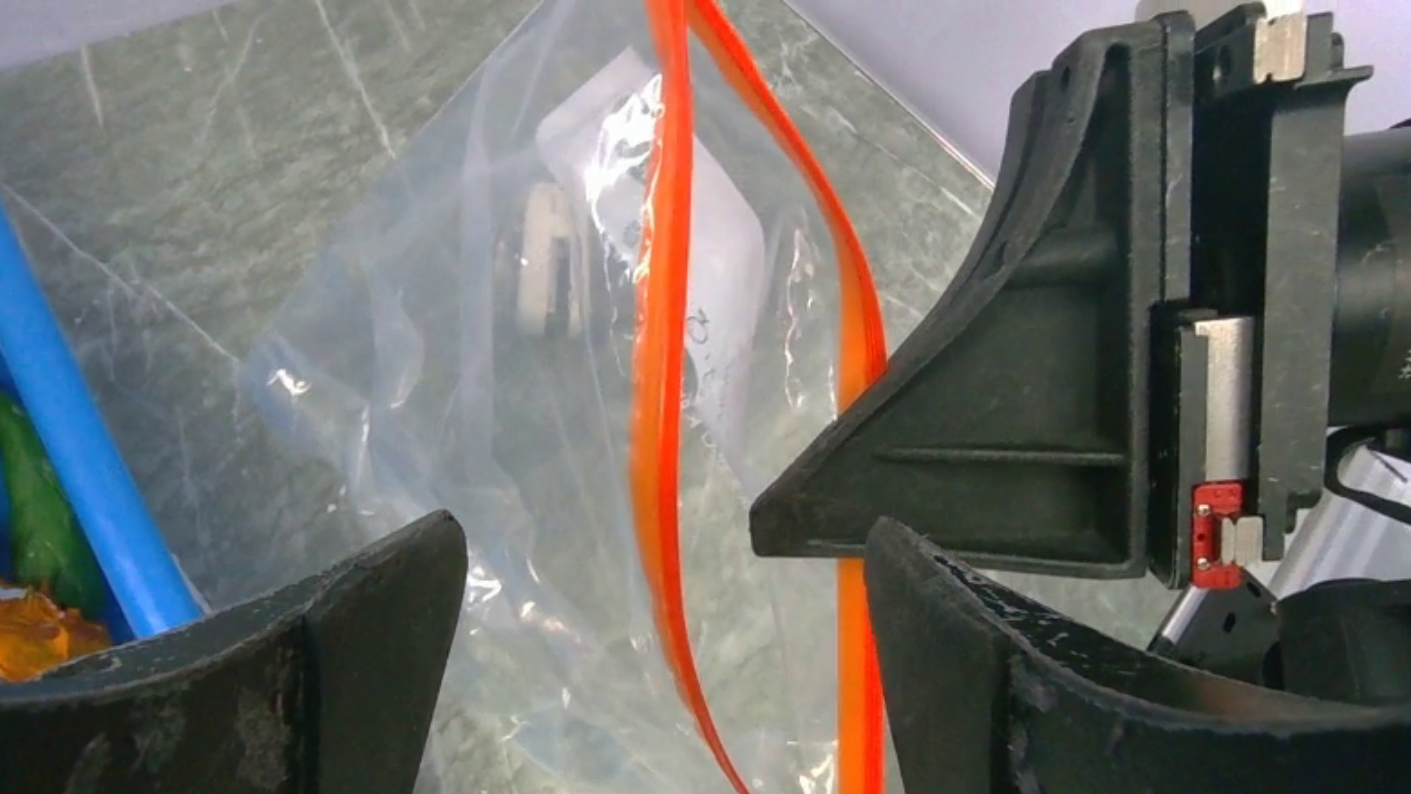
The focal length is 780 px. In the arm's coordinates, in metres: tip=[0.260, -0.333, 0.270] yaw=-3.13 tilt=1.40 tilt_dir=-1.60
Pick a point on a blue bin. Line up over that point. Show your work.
Blue bin: pixel (42, 375)
Where the gripper would land: (548, 734)
Offset right in the image: about -0.190 m
Offset up in the image: about 0.086 m
Image right, in the arm's axes = (cos(yaw), sin(yaw)) = (cos(-3.13), sin(-3.13)) = (-1.000, -0.012)
Image up, in the arm's axes = (-sin(yaw), cos(yaw)) = (0.012, -1.000)
Move = offset right * image right + offset up * image up = -0.190 * (-1.000, -0.012) + 0.086 * (0.012, -1.000) = (0.191, -0.084) m
New position = tip + move = (0.260, -0.333) + (0.191, -0.084) = (0.451, -0.417) m
Distance to move = sqrt(0.191^2 + (-0.084)^2) = 0.209 m
Lined up to begin with (within 0.02 m)? 0.209 >= 0.02, so no
